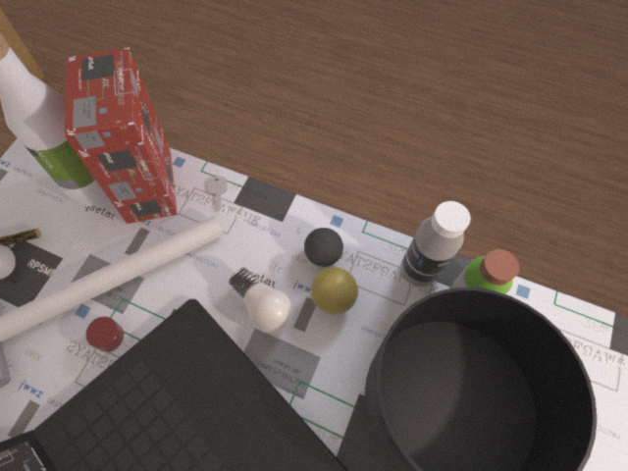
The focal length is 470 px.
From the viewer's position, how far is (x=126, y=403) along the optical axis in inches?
17.65

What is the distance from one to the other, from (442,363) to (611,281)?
121.8 cm

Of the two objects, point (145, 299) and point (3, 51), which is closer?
point (3, 51)

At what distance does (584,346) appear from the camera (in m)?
0.504

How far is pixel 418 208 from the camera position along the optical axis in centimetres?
154.1

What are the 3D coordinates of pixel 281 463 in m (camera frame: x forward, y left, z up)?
(0.432, 0.031, -0.210)

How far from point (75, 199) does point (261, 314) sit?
27.6cm

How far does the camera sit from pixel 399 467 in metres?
0.425

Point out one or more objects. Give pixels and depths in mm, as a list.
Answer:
- bottle [32,113]: 419 mm
- cylinder [104,334]: 467 mm
- key [217,188]: 569 mm
- ball [323,246]: 497 mm

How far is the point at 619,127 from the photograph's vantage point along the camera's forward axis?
1.706m

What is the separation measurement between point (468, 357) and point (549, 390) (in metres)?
0.074

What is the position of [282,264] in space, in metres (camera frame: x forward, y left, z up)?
(0.532, 0.036, -0.033)

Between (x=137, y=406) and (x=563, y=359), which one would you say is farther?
(x=137, y=406)

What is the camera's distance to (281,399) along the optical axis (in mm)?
457

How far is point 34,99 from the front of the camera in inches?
16.32

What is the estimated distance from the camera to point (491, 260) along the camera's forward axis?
1.440ft

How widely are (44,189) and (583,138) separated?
1.697 m

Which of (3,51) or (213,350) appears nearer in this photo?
(3,51)
